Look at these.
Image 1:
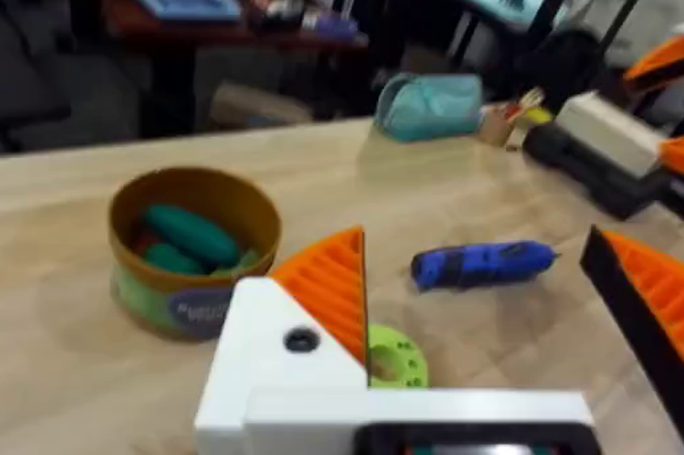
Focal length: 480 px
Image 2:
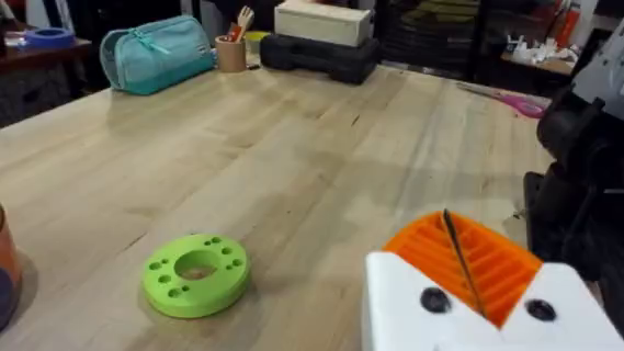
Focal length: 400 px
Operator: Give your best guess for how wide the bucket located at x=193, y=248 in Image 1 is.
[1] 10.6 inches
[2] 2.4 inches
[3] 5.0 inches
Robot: 3
